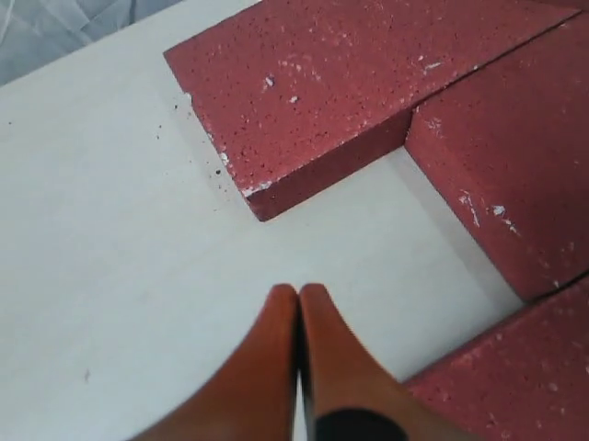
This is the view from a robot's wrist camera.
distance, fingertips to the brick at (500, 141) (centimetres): 18.5
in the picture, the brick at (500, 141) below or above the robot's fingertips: above
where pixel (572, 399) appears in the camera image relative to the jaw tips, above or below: below
